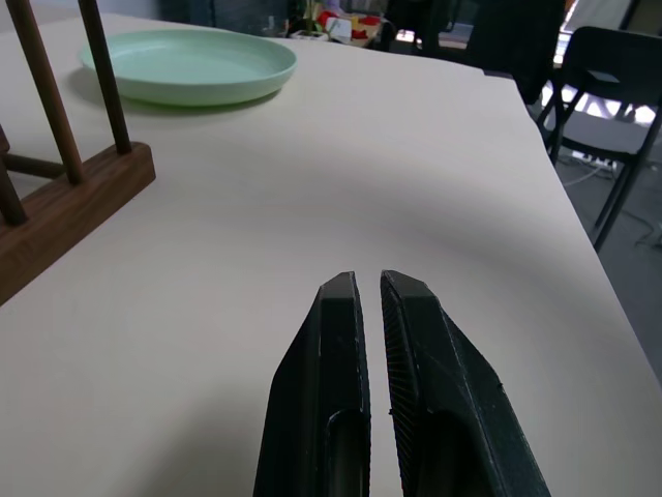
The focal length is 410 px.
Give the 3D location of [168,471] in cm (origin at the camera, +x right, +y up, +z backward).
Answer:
(-4.7, -6.4, -11.6)

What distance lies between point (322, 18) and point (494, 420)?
1272mm

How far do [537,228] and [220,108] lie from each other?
0.265 meters

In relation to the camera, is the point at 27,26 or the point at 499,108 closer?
the point at 27,26

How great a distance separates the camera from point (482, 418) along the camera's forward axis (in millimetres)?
59

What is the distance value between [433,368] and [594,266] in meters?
0.202

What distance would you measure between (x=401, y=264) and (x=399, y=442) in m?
0.135

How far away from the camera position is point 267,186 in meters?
0.252

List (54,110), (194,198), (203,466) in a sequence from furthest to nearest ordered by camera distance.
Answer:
(194,198), (54,110), (203,466)

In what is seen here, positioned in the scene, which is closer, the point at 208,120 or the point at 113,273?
the point at 113,273

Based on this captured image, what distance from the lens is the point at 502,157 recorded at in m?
0.323

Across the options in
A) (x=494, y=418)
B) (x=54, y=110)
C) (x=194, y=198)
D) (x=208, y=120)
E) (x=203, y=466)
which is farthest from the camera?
(x=208, y=120)

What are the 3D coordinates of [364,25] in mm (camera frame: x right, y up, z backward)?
(108, 722, -1295)

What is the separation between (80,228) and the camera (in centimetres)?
19.2

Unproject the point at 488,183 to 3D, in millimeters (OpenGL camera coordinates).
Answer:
(110, 47, -284)

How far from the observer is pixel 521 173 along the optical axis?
30.4 centimetres

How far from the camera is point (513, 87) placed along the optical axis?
1.652 ft

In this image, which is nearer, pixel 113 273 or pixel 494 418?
pixel 494 418

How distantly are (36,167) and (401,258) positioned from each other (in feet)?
0.655

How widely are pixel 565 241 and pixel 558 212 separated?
34mm

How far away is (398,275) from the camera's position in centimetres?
9.1

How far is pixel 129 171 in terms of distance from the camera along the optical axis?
22.0 centimetres

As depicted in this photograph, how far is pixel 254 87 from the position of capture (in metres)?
0.345
